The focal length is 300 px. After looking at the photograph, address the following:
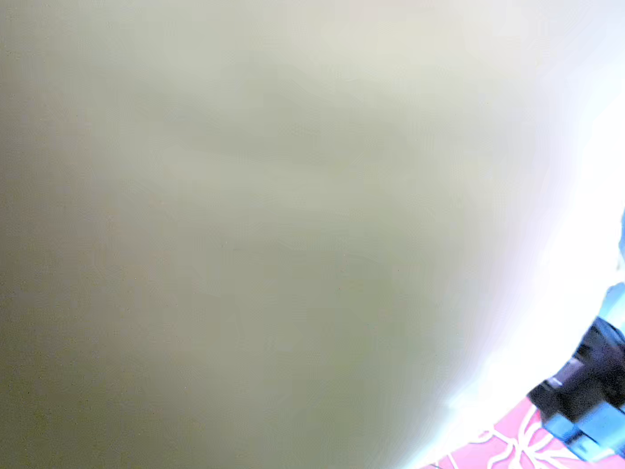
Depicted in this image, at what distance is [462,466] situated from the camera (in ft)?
2.310

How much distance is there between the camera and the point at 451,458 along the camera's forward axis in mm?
719

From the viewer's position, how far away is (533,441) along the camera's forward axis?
635 mm

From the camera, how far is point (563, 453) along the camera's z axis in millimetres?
608

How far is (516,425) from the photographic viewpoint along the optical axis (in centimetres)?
65.3

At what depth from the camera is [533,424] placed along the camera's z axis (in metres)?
0.639
